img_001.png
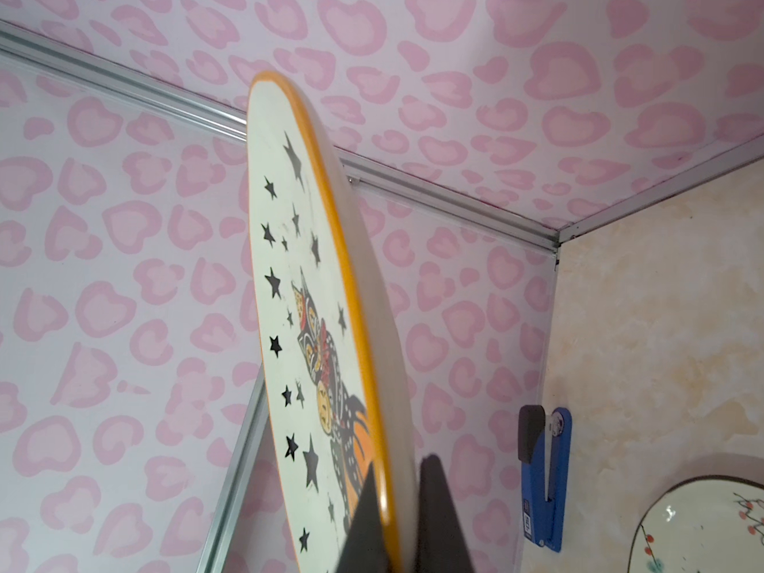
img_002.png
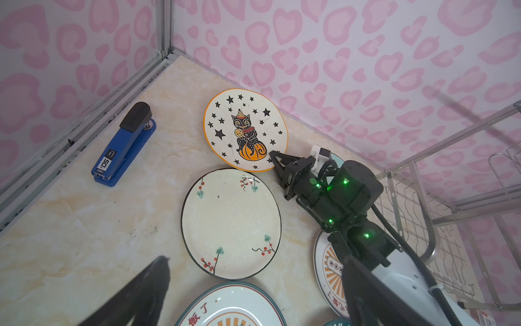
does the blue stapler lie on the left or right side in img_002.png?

left

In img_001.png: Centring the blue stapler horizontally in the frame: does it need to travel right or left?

left

